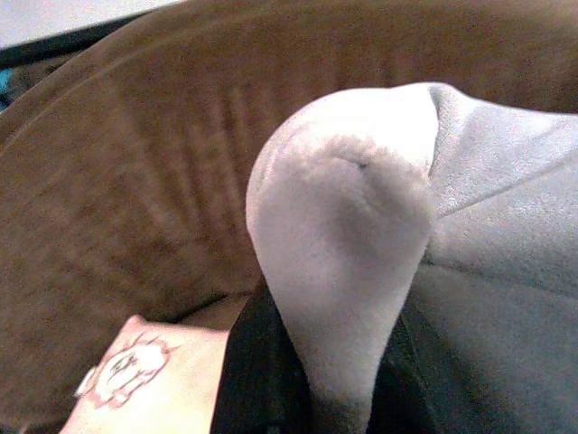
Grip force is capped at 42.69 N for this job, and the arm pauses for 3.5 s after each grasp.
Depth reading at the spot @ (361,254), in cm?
Looks like 5.5 cm.

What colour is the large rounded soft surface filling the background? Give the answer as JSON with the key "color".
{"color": "brown"}

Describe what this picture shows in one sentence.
A dark gripper is close to a folded piece of light grey cloth, with a brown cushioned surface behind it and a pale pinkish item with a line drawing on it at the lower left.

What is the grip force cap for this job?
42.69 N

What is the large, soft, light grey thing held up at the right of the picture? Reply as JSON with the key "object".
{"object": "piece of fabric"}

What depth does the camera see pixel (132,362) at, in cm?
It's about 41.4 cm away.

